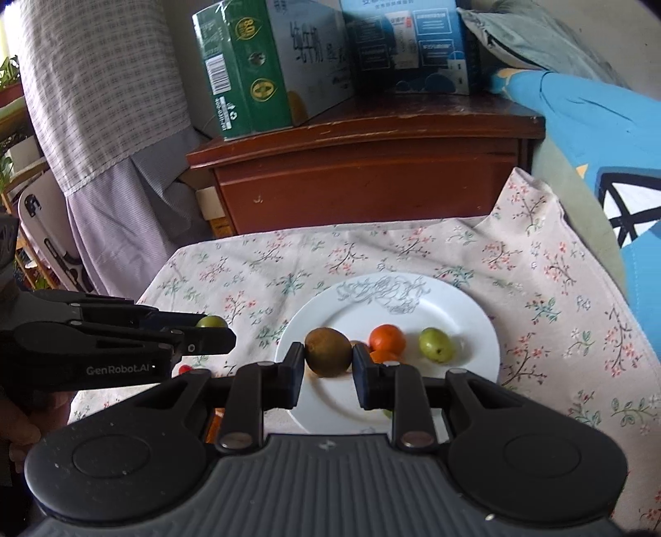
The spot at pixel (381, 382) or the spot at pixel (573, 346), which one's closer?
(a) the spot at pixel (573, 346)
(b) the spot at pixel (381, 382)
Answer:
b
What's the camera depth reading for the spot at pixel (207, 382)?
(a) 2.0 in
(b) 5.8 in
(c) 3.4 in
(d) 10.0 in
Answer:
c
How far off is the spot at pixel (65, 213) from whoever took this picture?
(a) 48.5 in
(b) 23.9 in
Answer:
b
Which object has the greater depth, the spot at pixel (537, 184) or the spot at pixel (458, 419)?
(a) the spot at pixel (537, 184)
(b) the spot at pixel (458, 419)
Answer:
a
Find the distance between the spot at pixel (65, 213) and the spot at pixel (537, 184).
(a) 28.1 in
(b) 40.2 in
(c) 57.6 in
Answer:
b
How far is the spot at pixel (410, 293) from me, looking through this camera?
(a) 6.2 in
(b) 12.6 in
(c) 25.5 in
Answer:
b
